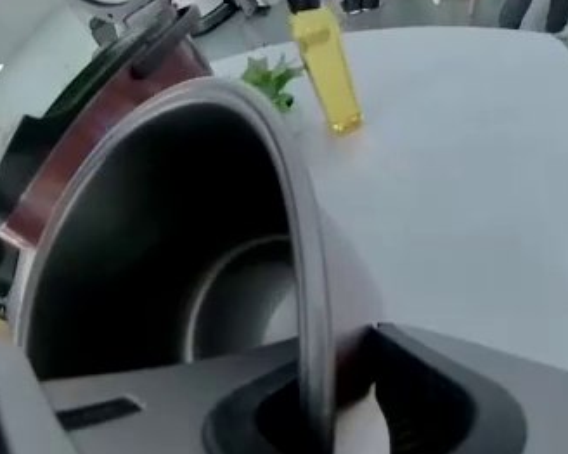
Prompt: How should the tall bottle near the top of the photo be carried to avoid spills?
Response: Upright, with its cap closed

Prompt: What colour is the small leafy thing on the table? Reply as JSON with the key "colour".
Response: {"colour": "green"}

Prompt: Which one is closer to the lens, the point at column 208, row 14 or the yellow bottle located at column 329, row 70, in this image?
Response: The yellow bottle located at column 329, row 70.

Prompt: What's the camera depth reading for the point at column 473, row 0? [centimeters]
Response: 123.2 centimetres.

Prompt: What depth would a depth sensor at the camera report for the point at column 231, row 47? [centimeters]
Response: 270.1 centimetres.

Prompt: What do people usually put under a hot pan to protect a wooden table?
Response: A trivet or heatproof mat

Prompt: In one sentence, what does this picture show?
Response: A gripper is at the open rim of a metal pot on a white table, with a bottle, a bit of greenery and a reddish cooker-like object nearby.

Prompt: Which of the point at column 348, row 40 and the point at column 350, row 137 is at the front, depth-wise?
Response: The point at column 350, row 137.

